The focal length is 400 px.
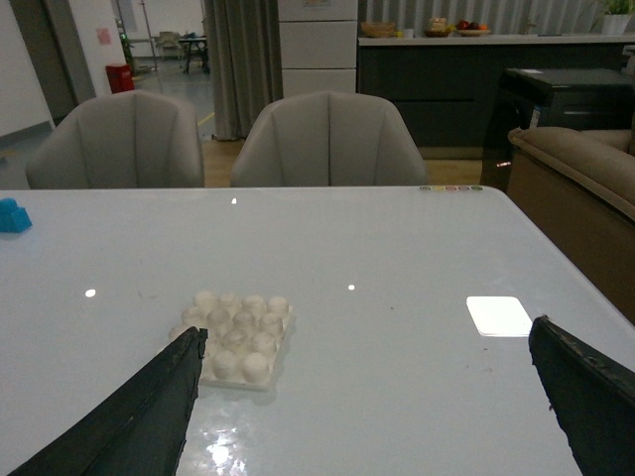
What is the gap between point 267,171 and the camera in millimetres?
958

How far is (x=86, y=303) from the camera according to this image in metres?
0.525

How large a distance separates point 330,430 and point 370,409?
0.047 m

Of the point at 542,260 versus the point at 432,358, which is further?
the point at 542,260

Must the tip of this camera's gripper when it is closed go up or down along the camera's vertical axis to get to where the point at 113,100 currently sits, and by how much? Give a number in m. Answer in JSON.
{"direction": "up", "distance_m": 0.385}

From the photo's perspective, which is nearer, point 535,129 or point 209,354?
point 209,354

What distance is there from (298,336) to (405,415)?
0.153 m

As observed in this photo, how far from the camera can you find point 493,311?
0.514 meters

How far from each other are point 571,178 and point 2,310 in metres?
1.547

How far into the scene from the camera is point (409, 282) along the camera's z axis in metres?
0.574

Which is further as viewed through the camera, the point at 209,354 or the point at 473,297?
the point at 473,297

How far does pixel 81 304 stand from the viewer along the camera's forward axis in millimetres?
523

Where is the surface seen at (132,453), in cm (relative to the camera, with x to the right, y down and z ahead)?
(-3.3, 3.8, 7.0)

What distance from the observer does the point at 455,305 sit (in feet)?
1.724

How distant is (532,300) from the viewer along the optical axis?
0.532 meters

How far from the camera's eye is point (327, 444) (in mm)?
356

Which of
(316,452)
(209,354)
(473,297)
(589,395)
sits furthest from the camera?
(473,297)

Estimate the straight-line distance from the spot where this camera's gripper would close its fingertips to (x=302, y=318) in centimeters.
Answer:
40.9

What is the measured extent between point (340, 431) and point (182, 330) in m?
0.215

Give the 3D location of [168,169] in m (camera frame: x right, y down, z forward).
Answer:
(-0.370, -0.182, 0.972)

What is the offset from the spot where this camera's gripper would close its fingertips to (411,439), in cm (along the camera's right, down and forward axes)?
(7.8, 15.8, 25.9)

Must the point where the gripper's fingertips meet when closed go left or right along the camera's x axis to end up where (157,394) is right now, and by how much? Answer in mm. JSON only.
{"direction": "left", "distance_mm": 39}

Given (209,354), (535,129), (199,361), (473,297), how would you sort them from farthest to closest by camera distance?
(535,129)
(473,297)
(209,354)
(199,361)

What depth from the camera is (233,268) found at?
0.606m

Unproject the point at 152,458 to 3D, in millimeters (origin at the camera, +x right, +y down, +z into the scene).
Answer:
(-32, 42, 76)

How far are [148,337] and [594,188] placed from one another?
1314 mm

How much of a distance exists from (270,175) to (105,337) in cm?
58.9
